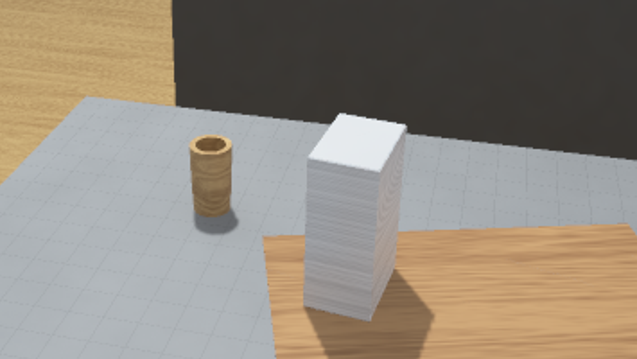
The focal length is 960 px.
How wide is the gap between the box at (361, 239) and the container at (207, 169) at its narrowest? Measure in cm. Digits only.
9.2

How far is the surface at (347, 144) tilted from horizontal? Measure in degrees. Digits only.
0

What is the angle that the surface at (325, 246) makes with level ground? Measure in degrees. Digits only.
90

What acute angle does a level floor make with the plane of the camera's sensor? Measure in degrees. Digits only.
60

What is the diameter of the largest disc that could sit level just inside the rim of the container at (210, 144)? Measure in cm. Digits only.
2.3

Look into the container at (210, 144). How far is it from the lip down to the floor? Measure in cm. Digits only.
5.1

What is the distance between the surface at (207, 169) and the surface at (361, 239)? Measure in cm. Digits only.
15.7

